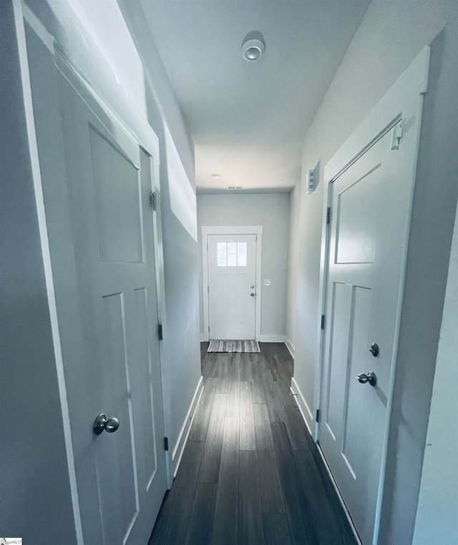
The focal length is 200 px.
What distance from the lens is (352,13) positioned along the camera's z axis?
987 millimetres

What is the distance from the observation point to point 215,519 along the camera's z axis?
43.5 inches

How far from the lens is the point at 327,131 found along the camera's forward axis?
147cm

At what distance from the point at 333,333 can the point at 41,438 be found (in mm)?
1445

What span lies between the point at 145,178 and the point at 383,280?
46.9 inches

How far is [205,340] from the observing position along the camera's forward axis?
368cm

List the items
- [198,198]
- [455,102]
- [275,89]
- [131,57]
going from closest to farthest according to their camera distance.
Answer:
[455,102] → [131,57] → [275,89] → [198,198]

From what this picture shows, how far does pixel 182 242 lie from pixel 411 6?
60.3 inches

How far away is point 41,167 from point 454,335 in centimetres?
117

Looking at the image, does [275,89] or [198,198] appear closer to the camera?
[275,89]

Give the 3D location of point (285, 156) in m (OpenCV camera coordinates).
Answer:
(0.64, -1.32, 2.30)

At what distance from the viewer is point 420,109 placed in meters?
0.67

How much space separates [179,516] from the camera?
3.68 feet

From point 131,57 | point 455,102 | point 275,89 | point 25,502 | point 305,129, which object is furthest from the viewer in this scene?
point 305,129

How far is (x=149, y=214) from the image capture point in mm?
1037

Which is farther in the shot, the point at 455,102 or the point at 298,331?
the point at 298,331

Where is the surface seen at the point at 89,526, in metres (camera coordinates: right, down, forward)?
(-0.39, 0.72, 0.57)

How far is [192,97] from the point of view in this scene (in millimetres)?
1482

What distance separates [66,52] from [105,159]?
0.84 feet

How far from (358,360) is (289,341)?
2.46m

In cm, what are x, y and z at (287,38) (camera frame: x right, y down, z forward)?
(31, -126, 108)

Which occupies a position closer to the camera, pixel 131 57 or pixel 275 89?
pixel 131 57

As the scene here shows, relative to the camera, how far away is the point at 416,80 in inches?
26.6
